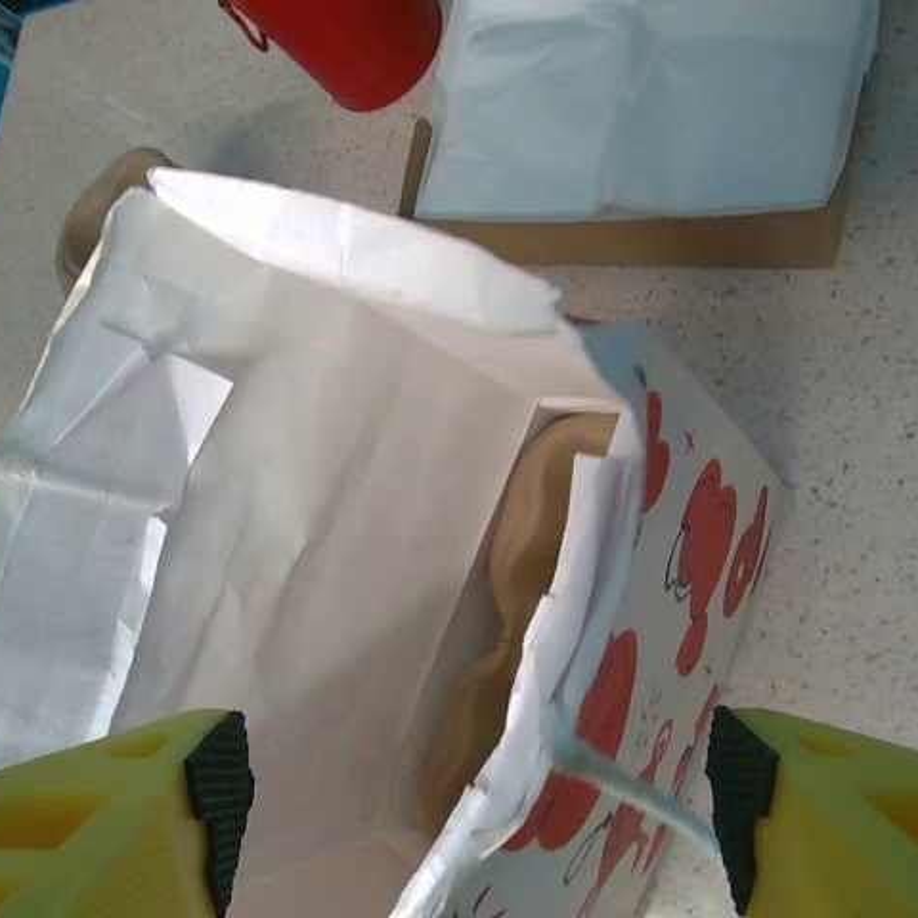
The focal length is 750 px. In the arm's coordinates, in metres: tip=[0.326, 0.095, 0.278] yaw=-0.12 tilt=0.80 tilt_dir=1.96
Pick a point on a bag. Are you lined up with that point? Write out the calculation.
Bag: pixel (291, 393)
Spot straight below the gripper: (754, 664)
Gap right in the image ~ -0.102 m
Gap up in the image ~ 0.085 m
Image right, in the arm's axes = (cos(yaw), sin(yaw)) = (cos(-0.12), sin(-0.12)) = (0.993, -0.120)
Image up, in the arm's axes = (-sin(yaw), cos(yaw)) = (0.120, 0.993)
Move = gap right * image right + gap up * image up = -0.102 * (0.993, -0.120) + 0.085 * (0.120, 0.993) = (-0.091, 0.097) m
Goal = tip + move = (0.326, 0.095) + (-0.091, 0.097) = (0.235, 0.192) m
Distance to move = sqrt((-0.091)**2 + 0.097**2) = 0.133 m
Lined up (within 0.02 m)? 0.133 >= 0.02, so no
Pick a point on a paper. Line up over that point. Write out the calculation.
Paper: pixel (580, 109)
Spot straight below the gripper: (754, 664)
Gap right in the image ~ -0.050 m
Gap up in the image ~ 0.262 m
Image right, in the arm's axes = (cos(yaw), sin(yaw)) = (cos(-0.12), sin(-0.12)) = (0.993, -0.120)
Image up, in the arm's axes = (-sin(yaw), cos(yaw)) = (0.120, 0.993)
Move = gap right * image right + gap up * image up = -0.050 * (0.993, -0.120) + 0.262 * (0.120, 0.993) = (-0.018, 0.266) m
Goal = tip + move = (0.326, 0.095) + (-0.018, 0.266) = (0.308, 0.361) m
Distance to move = sqrt((-0.018)**2 + 0.266**2) = 0.267 m
Already lined up (within 0.02 m)? 0.267 >= 0.02, so no
